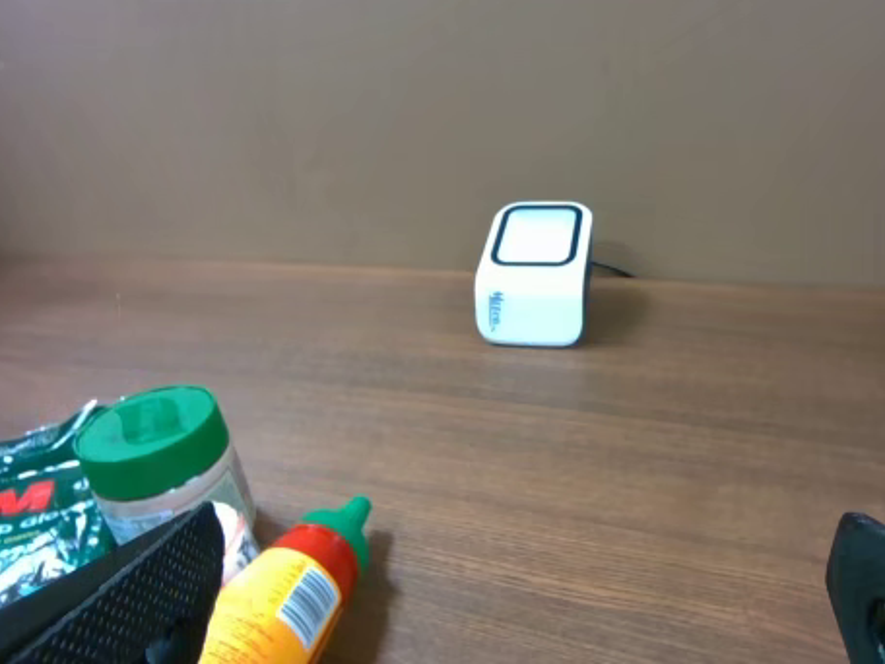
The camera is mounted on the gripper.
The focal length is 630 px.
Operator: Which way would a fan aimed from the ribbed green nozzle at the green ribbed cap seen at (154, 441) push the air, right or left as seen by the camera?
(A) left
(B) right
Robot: (A)
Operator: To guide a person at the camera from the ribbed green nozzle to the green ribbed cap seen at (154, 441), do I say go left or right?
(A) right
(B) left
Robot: (B)
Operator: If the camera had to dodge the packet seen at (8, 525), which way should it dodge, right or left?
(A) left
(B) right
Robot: (B)
